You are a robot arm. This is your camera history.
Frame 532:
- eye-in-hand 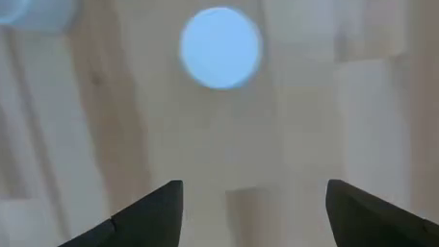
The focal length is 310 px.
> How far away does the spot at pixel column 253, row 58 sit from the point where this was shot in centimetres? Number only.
14.4
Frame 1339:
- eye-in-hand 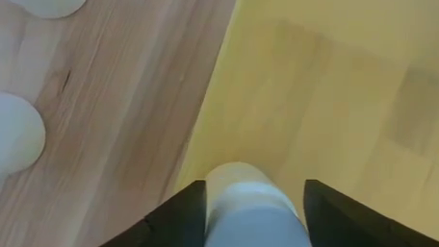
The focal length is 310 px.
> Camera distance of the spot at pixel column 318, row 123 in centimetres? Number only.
17.3
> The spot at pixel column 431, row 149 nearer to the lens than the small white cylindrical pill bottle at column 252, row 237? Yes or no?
No.
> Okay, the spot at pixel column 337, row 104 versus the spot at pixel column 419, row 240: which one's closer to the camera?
spot at pixel column 419, row 240
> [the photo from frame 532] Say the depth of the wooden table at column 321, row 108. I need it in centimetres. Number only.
21.6
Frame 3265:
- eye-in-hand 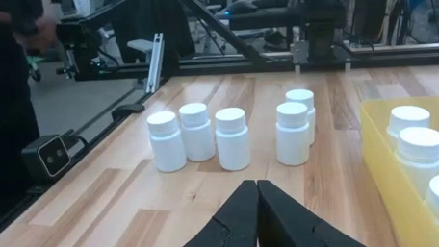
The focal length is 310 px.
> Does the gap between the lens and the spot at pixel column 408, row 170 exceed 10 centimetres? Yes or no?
Yes.
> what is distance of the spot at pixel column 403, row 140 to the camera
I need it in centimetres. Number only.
27.4
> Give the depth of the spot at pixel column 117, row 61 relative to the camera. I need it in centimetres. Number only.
89.8
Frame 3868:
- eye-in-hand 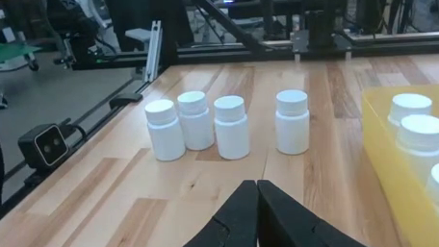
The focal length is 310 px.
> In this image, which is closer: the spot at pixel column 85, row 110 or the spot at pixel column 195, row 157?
spot at pixel column 195, row 157
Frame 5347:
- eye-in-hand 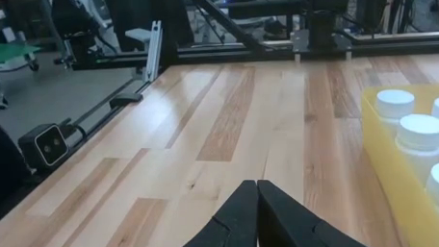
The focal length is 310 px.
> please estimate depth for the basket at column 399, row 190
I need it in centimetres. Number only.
25.8
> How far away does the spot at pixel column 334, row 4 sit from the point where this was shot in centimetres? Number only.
63.8
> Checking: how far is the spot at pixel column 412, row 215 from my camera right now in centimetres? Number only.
22.9
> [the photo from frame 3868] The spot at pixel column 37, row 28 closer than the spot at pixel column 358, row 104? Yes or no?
No.
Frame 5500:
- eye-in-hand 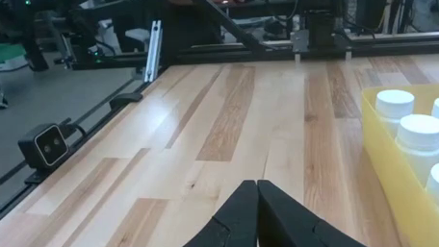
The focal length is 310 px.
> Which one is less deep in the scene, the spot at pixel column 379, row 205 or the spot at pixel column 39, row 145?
spot at pixel column 379, row 205
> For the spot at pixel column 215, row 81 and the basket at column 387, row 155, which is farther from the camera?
spot at pixel column 215, row 81
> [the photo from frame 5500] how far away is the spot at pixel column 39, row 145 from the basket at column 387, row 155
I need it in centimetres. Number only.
39.5
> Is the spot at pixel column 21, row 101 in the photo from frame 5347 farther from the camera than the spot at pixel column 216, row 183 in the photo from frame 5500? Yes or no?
Yes.
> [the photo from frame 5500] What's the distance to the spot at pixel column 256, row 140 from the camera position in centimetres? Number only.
41.8
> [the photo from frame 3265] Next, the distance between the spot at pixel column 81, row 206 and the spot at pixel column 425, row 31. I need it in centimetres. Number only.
362.1
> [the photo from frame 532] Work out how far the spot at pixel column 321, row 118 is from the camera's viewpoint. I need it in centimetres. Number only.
21.8
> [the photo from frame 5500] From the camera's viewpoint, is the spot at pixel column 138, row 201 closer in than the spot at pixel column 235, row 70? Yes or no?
Yes.
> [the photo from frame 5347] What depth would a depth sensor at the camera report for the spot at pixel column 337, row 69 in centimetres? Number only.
62.6
